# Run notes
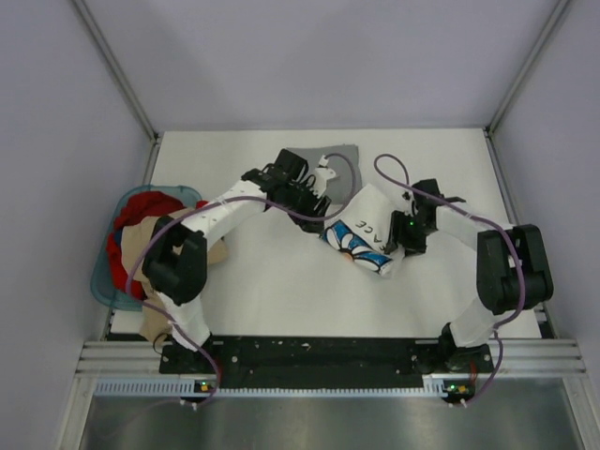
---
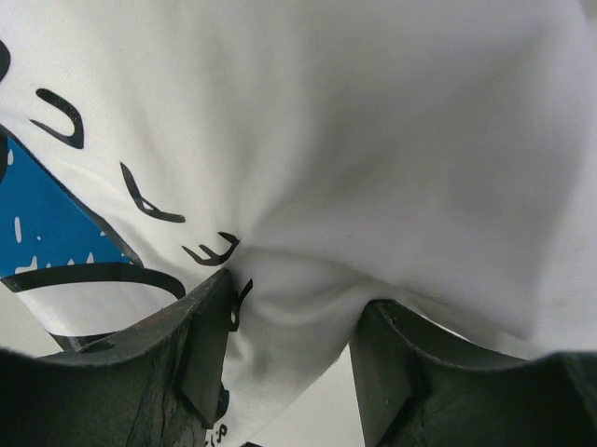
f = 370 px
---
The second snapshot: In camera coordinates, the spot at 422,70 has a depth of 3.6 inches.
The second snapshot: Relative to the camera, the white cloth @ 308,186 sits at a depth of 4.5 inches.
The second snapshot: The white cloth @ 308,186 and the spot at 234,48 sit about 1.7 inches from each other.
